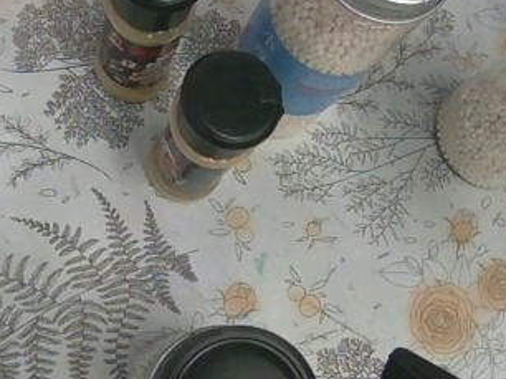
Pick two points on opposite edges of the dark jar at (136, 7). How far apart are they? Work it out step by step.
Actual span ≈ 3.6 cm
Opposite edges: (105, 4), (191, 14)
Span in the image = √((191 - 105)² + (14 - 4)²) = 87 px
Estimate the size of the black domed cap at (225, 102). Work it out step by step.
Actual span ≈ 4.2 cm
Opposite edges: (182, 117), (280, 84)
Span in the image = √((280 - 182)² + (117 - 84)²) = 103 px
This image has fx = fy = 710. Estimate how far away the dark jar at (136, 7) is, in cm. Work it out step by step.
Distance from the camera = focal length × actual span / span in the image = 710 × 3.6 / 87 = 29.4 cm
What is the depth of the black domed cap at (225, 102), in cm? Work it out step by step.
Distance from the camera = focal length × actual span / span in the image = 710 × 4.2 / 103 = 29.0 cm
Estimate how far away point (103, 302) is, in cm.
36.2
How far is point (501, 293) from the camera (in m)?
0.405
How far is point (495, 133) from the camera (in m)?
0.362
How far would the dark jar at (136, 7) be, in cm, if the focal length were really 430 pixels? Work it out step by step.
Distance from the camera = focal length × actual span / span in the image = 430 × 3.6 / 87 = 17.8 cm
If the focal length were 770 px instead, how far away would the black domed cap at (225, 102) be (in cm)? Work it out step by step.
Distance from the camera = focal length × actual span / span in the image = 770 × 4.2 / 103 = 31.4 cm
